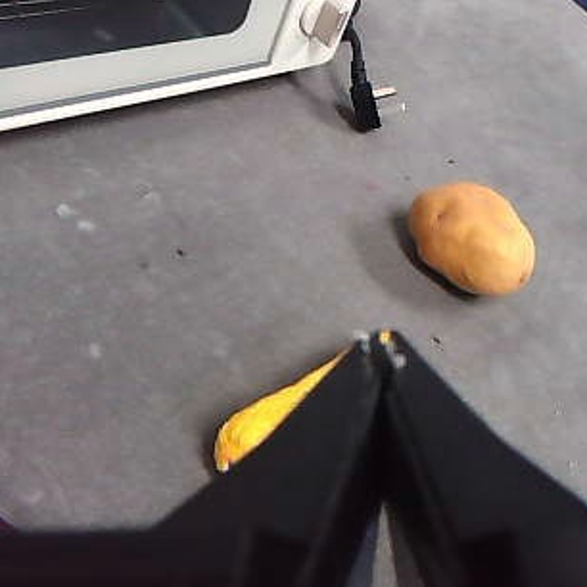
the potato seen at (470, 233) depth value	54 centimeters.
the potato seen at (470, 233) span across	9 centimeters.
